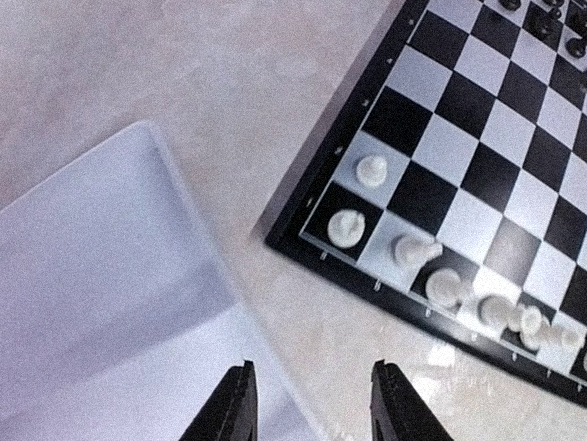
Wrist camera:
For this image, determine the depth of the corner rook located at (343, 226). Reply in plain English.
Its depth is about 19.7 centimetres.
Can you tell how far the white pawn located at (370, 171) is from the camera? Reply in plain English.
20.3 centimetres from the camera.
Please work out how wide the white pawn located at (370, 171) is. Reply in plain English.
Roughly 1.6 centimetres.
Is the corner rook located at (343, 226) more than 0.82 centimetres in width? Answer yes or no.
yes
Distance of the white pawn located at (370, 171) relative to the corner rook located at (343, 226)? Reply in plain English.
They're about 3.2 centimetres apart.
